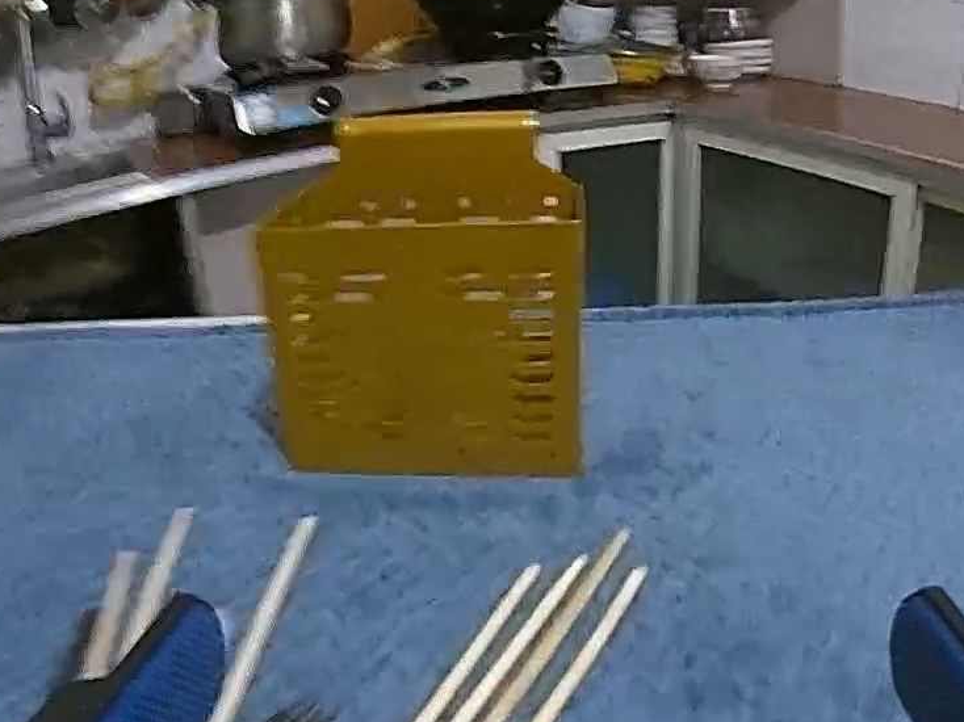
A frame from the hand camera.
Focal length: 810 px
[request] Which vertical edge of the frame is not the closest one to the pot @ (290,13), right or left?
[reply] Right
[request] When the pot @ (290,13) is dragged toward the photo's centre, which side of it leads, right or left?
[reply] Right
